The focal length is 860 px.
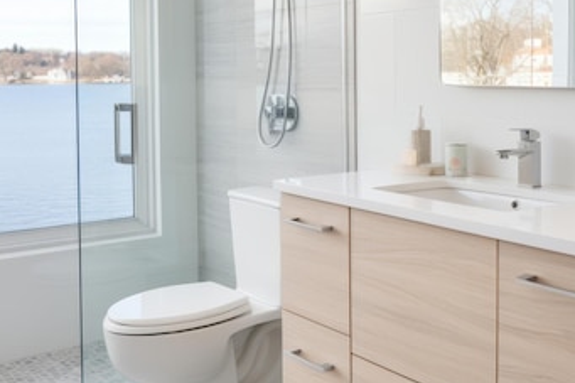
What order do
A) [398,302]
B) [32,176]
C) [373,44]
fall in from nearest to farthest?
[398,302], [373,44], [32,176]

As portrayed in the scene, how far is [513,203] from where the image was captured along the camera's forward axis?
7.26ft

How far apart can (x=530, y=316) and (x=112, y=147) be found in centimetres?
182

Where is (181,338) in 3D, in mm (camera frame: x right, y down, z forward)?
(-338, 468, 2754)

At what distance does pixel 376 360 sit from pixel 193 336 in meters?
0.84

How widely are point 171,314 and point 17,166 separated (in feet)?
4.86

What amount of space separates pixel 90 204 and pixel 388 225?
55.0 inches

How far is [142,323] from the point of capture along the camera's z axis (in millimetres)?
2732

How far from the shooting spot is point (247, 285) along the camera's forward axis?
3053 mm

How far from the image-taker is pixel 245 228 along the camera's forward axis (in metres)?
3.00

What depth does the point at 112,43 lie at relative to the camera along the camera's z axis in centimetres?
302

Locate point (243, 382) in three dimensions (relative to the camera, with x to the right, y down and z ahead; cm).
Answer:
(-15, 68, 306)

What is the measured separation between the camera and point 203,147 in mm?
3152

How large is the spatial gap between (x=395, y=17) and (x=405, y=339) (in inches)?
47.1

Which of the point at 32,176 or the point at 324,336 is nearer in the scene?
the point at 324,336

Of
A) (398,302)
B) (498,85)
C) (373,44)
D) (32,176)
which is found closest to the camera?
(398,302)

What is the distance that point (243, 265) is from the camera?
9.97 feet

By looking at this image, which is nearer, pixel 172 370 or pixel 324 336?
pixel 324 336

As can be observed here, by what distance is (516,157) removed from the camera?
89.8 inches

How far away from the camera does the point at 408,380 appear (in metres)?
2.01

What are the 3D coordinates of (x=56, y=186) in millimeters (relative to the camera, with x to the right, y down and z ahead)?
(-1052, -23, 3955)

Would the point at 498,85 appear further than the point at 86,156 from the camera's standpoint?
No

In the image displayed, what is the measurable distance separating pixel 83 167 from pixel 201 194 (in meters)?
0.43
